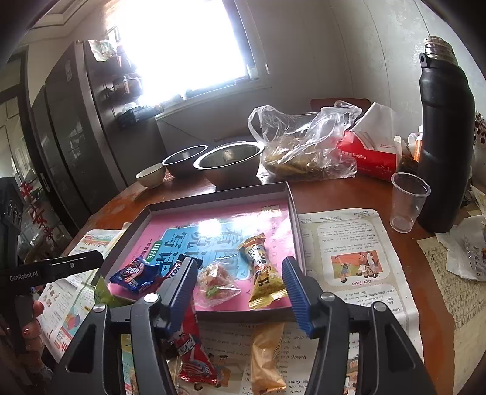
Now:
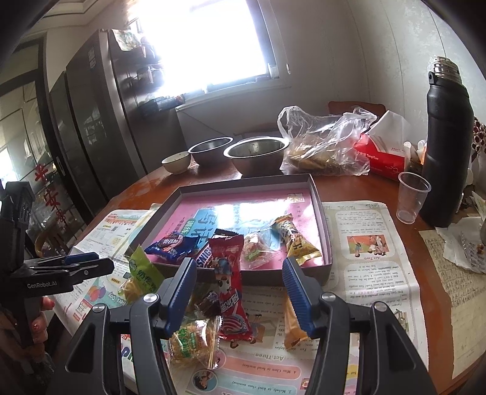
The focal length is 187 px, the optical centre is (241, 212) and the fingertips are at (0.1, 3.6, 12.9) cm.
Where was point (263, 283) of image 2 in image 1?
[229, 320]
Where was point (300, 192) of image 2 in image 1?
[277, 204]
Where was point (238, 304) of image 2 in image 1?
[195, 349]
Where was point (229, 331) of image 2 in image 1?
[192, 373]
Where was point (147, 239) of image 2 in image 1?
[114, 265]
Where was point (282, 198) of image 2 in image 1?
[256, 212]
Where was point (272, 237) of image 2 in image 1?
[241, 263]
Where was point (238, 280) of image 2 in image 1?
[193, 324]
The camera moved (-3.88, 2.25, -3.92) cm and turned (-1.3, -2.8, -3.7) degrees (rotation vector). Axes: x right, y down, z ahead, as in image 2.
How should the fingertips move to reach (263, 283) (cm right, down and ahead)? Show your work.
Match in image 1: (229, 320)
Lens distortion: too large to triangulate
Depth ≈ 21.2 cm
Right of the camera ≈ 2.7 cm
Down from the camera ≈ 8.5 cm
From the fingertips = (right, down, depth) − fingertips = (2.7, 8.5, 21.2) − (0.1, 3.6, 12.9) = (2.6, 4.9, 8.3) cm
Between the fingers? no
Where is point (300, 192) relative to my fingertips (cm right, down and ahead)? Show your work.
Match in image 1: (277, 204)
Lens distortion: too large to triangulate
Depth ≈ 35.2 cm
Right of the camera ≈ 11.7 cm
Down from the camera ≈ -3.9 cm
From the fingertips = (right, down, depth) − fingertips = (11.7, -3.9, 35.2) − (0.1, 3.6, 12.9) = (11.6, -7.5, 22.3) cm
Between the fingers? no
